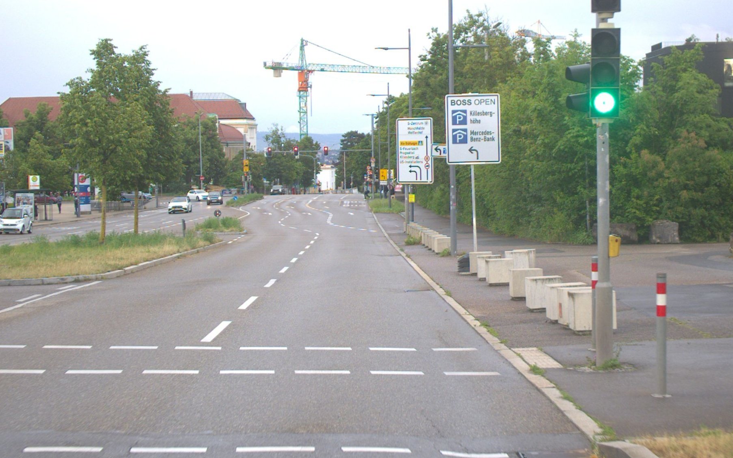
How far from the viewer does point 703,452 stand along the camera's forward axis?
815 cm

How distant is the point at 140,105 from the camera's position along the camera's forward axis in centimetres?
4501

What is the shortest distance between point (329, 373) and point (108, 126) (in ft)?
104

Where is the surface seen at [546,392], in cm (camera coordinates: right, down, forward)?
(152, 137, 1175)

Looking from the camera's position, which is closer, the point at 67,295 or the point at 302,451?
the point at 302,451

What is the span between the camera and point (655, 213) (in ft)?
148

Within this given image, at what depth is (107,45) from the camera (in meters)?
44.8

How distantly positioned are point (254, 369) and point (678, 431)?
5.02m

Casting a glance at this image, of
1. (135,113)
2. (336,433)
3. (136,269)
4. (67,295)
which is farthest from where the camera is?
(135,113)

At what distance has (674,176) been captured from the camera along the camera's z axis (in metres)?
45.5

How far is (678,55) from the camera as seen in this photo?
4902cm

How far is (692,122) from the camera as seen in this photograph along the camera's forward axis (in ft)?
153

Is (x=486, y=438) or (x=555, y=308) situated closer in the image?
(x=486, y=438)

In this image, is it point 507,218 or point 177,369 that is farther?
point 507,218

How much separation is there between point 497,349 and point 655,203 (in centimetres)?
3099

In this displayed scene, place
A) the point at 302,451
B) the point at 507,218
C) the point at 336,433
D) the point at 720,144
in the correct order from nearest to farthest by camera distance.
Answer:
the point at 302,451 → the point at 336,433 → the point at 720,144 → the point at 507,218

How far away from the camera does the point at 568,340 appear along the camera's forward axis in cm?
1584

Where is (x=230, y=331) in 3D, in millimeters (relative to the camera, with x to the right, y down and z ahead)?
(-1671, 1256, 17148)

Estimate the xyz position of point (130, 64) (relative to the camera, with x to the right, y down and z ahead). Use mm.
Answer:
(-7563, -5225, 44635)

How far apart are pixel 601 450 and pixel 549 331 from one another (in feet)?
27.9

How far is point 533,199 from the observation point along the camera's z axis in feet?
176

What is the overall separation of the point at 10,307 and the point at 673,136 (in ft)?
103

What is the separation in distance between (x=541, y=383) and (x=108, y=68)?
34608 mm
